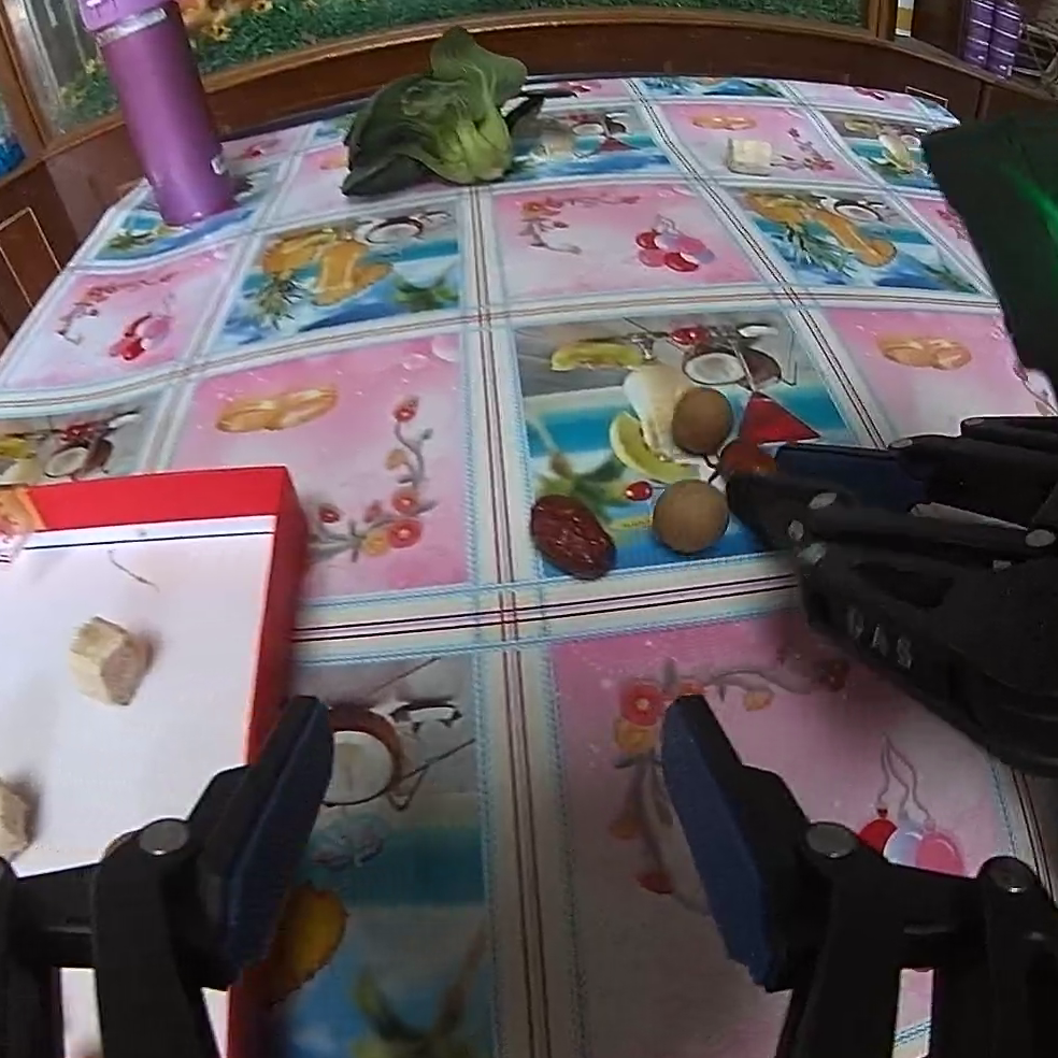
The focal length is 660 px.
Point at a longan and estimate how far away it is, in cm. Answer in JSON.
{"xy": [690, 515], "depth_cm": 18.4}
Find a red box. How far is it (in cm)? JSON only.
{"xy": [276, 610], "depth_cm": 17.7}
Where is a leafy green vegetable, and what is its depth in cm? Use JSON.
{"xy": [443, 120], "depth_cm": 33.8}
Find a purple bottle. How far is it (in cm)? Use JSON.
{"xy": [163, 94], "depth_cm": 33.7}
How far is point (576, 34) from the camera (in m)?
0.949
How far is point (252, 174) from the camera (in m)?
0.457
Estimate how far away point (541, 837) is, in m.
0.152
